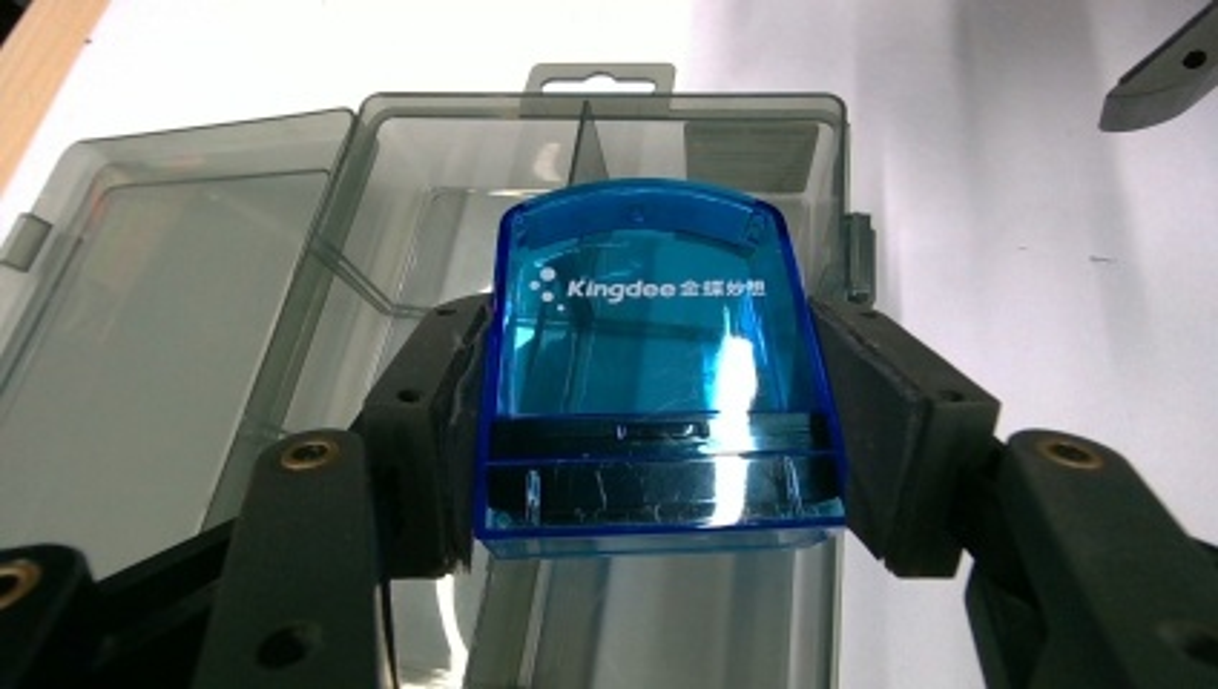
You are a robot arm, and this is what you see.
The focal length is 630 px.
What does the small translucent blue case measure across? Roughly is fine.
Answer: 5 cm
